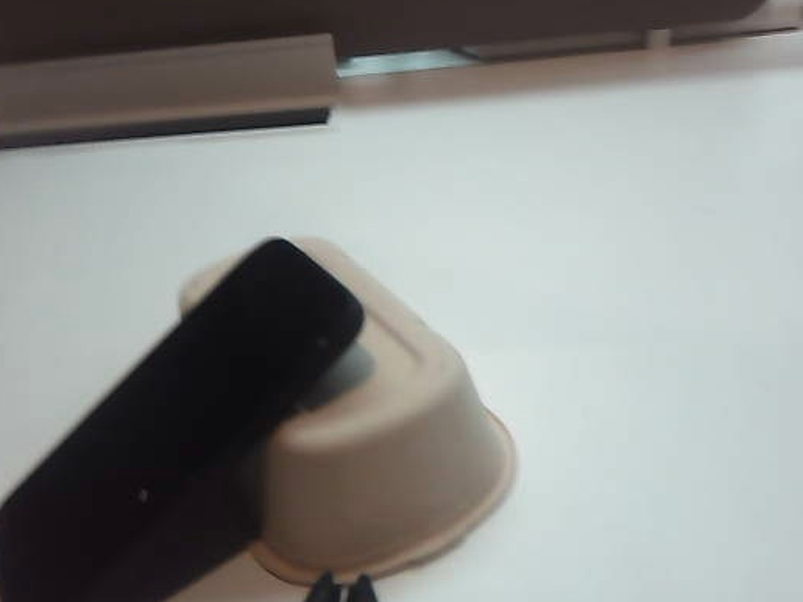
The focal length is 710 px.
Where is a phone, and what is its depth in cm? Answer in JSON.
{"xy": [142, 501], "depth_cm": 24.1}
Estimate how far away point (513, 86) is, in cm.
69.5
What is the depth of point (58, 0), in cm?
70.9
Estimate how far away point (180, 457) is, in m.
0.246
